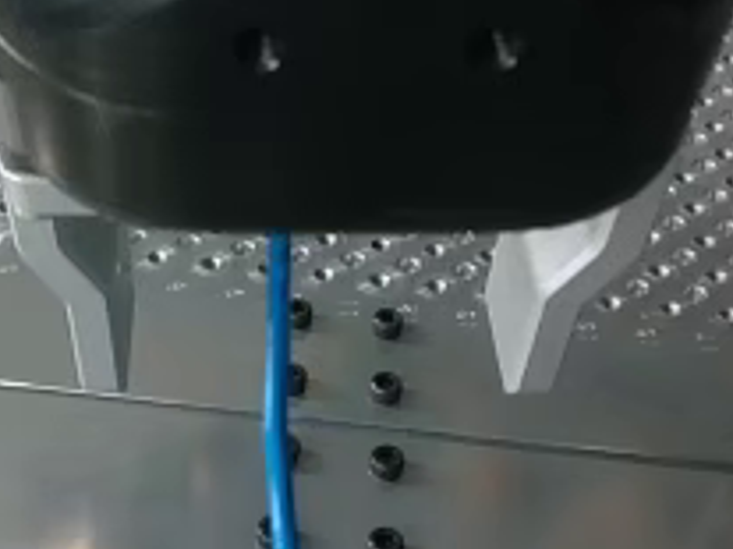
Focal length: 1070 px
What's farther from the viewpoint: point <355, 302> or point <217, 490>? Point <355, 302>.
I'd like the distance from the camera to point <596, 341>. 37.2 cm.
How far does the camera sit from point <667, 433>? 34.4 cm.
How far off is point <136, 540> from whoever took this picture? 28.8 cm.
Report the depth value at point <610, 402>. 35.1 cm.
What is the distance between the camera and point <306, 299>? 37.1 cm.
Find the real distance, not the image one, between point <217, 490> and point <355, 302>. 9.5 cm.
